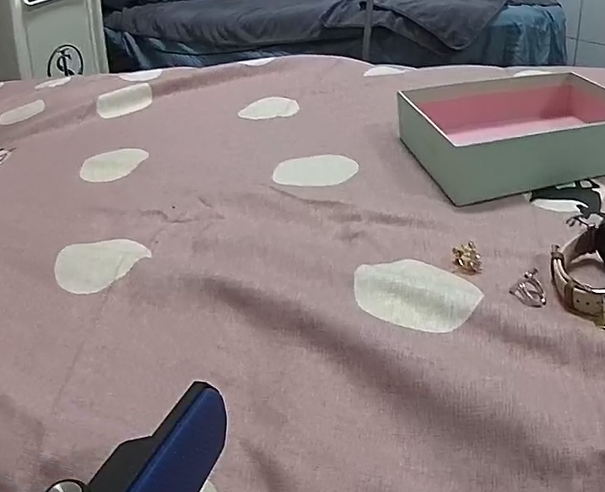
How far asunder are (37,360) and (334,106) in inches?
16.56

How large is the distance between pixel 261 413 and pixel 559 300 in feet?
0.556

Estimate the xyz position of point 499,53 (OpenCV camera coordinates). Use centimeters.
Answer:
(41.7, -42.9, 102.7)

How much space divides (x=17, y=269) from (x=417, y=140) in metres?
0.338

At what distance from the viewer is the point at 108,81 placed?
2.413 feet

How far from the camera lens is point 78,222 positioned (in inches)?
14.86

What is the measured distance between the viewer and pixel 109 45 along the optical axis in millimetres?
1791

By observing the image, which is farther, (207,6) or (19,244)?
(207,6)

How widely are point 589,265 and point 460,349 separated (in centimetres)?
12.1

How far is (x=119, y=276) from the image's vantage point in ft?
1.002

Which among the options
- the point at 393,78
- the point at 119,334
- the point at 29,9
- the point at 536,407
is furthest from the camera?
the point at 29,9

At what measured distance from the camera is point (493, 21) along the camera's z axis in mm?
992

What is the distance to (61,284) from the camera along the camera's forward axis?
306 millimetres

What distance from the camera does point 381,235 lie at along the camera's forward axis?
328 mm

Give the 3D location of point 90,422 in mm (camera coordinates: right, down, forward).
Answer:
(-102, 79, 218)

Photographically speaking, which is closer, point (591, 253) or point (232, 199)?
point (591, 253)

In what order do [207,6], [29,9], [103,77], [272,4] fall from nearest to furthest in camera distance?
[103,77] → [29,9] → [272,4] → [207,6]

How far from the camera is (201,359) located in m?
0.250

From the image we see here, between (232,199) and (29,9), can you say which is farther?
(29,9)

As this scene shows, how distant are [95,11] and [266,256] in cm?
145.9

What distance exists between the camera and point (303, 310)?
258 mm

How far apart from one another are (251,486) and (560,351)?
0.491 feet

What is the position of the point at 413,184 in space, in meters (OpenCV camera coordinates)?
(0.085, -0.048, 0.395)
